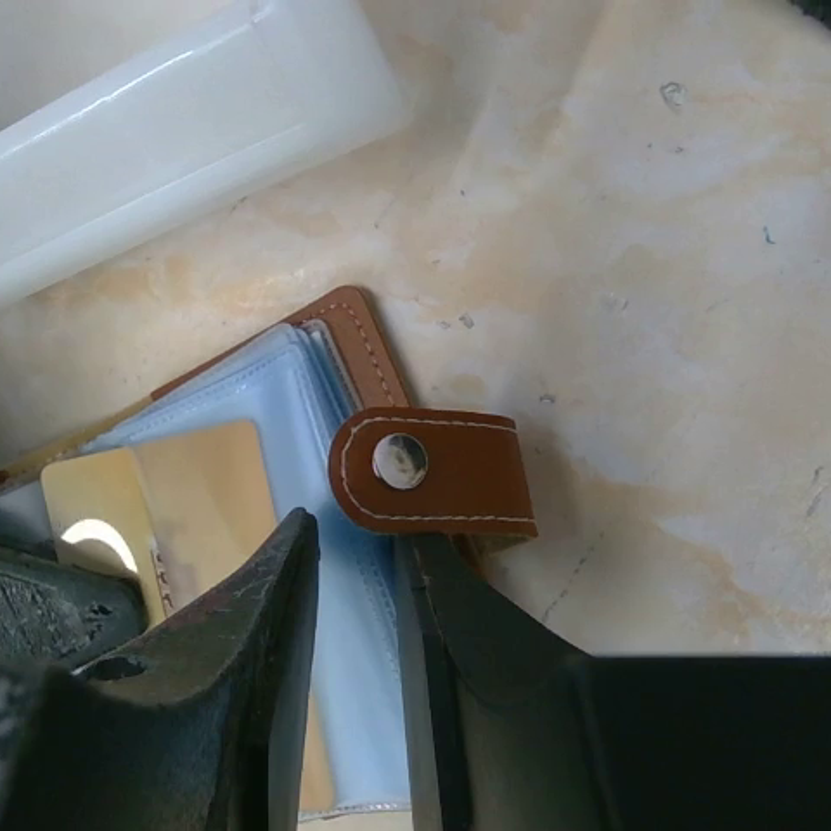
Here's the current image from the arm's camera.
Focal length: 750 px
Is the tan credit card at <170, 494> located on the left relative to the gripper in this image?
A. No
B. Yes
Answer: B
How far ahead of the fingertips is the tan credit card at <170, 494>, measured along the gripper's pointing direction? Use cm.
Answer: 1.5 cm
